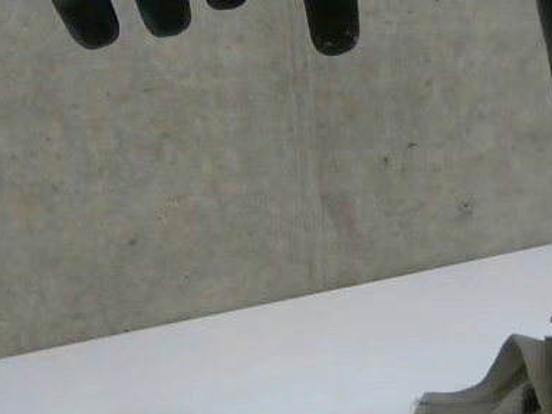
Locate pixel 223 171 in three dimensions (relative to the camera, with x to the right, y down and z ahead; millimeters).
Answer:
(-58, -40, 644)

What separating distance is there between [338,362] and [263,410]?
0.092 metres

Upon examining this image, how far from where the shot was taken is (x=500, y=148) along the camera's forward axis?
731mm

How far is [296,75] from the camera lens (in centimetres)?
64.2

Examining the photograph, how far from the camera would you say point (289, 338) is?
612 millimetres

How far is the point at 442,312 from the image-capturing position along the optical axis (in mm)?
629

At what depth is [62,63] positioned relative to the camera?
581 millimetres

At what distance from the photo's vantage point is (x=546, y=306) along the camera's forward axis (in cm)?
60.6

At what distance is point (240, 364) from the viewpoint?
57.9 centimetres

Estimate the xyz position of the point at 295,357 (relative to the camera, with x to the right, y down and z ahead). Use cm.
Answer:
(2.1, 15.2, 58.1)

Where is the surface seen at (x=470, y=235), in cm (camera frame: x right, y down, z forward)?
(26.4, 3.8, 74.5)

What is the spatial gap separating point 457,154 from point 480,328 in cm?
23.7

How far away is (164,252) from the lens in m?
0.645

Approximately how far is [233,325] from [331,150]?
0.231 meters

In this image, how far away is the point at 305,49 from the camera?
638 millimetres

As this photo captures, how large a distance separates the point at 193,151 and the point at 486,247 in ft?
1.364

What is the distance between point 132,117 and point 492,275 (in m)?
0.470

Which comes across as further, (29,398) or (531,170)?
(531,170)

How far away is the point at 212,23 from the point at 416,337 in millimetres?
399

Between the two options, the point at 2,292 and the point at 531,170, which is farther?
the point at 531,170
